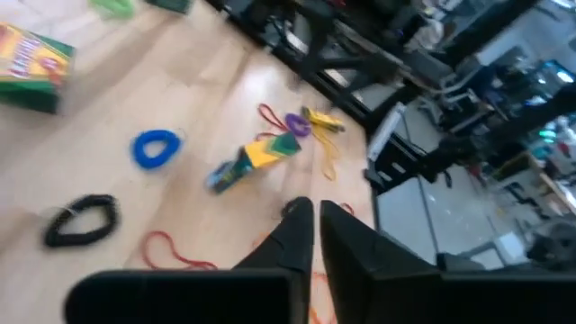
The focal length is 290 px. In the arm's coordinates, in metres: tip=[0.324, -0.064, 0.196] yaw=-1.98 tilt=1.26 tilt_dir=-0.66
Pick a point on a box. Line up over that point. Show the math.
Box: pixel (34, 57)
Going straight down, the gripper lands: below the picture
Offset right in the picture: about -0.184 m
Offset up in the picture: about 0.191 m
Picture right, in the arm's axes = (cos(yaw), sin(yaw)) = (cos(-1.98), sin(-1.98)) = (-0.398, -0.917)
Picture up, in the arm's axes = (-sin(yaw), cos(yaw)) = (0.917, -0.398)
Move = offset right * picture right + offset up * picture up = -0.184 * (-0.398, -0.917) + 0.191 * (0.917, -0.398) = (0.248, 0.093) m
New position = tip + move = (0.324, -0.064) + (0.248, 0.093) = (0.572, 0.029) m
Distance to move = sqrt(0.248^2 + 0.093^2) = 0.265 m
Lined up already (within 0.02 m)? 0.265 >= 0.02, so no
